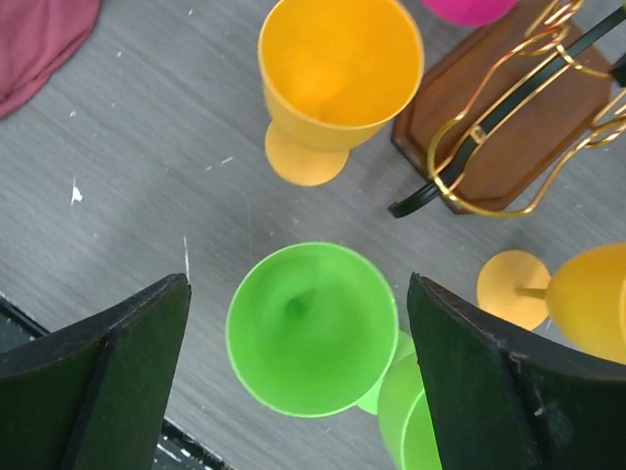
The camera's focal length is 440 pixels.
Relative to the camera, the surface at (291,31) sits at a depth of 9.7 inches.
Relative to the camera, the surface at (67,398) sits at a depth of 2.9 inches.
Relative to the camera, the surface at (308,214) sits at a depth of 14.9 inches.
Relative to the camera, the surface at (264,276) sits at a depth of 9.2 inches.
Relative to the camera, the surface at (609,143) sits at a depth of 16.6 inches.
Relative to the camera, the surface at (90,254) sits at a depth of 13.9 inches.
